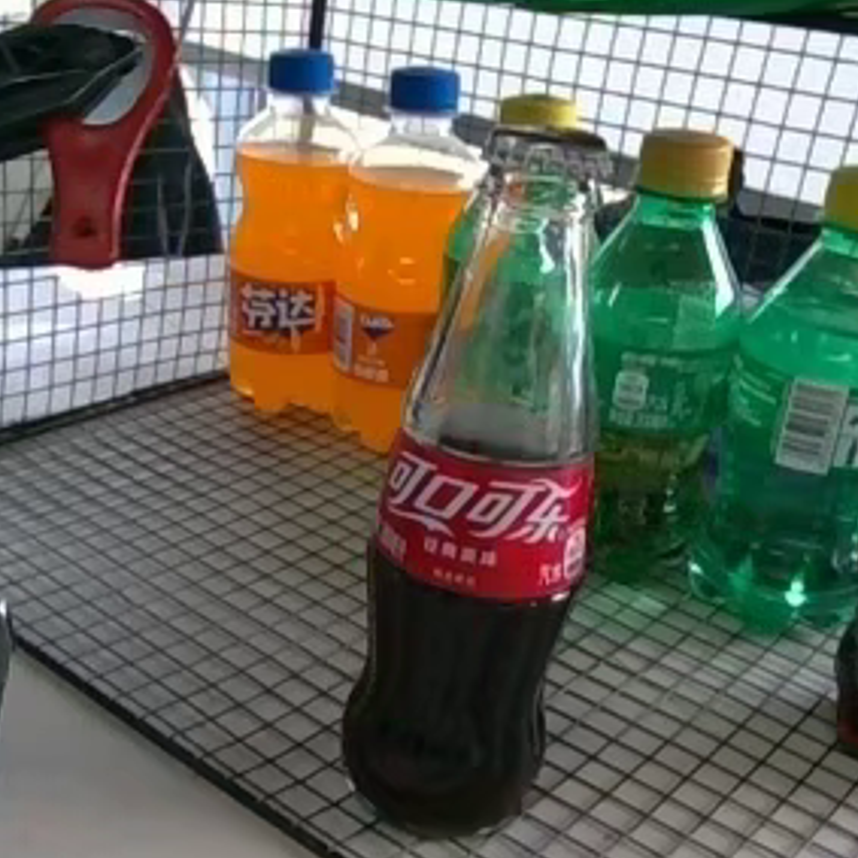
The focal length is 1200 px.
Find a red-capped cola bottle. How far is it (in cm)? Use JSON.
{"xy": [486, 495], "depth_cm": 27.2}
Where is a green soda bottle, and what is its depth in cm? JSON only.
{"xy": [829, 374], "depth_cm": 37.0}
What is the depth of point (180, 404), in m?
0.554
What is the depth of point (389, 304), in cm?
49.1
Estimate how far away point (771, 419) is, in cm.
38.5
